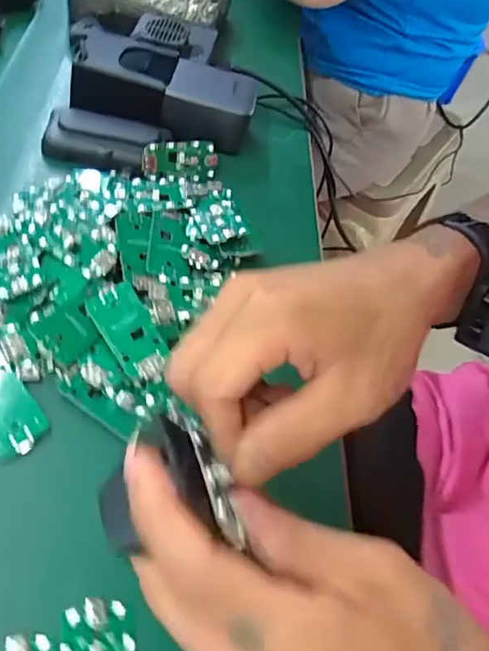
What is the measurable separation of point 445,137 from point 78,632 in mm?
933

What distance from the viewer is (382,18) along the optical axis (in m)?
0.630

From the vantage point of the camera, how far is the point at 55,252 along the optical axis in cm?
34.7

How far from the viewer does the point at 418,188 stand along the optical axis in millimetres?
851

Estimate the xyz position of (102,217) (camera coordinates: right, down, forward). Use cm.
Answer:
(-10.1, -7.7, 36.5)

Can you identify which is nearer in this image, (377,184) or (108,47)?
(108,47)

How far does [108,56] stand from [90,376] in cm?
27.1

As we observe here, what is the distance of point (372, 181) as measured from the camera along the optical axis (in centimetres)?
81.8

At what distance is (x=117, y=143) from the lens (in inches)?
15.89

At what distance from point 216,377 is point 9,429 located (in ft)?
0.487

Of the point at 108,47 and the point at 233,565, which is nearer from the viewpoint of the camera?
the point at 233,565

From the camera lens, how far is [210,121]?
1.401 ft

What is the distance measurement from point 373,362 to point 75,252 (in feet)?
0.696

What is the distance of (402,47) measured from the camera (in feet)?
2.122

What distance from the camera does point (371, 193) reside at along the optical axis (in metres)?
0.842

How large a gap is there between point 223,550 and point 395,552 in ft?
0.222

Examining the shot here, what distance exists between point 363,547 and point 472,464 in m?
0.243

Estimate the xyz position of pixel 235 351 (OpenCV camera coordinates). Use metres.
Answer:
(-0.004, 0.008, 0.218)

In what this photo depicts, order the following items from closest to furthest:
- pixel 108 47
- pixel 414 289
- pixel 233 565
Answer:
1. pixel 233 565
2. pixel 414 289
3. pixel 108 47

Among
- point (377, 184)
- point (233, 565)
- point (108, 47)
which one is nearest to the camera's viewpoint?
point (233, 565)

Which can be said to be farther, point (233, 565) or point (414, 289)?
point (414, 289)

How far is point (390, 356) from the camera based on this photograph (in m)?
0.236

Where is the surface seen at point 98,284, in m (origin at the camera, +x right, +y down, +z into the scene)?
(-0.096, -0.029, 0.346)
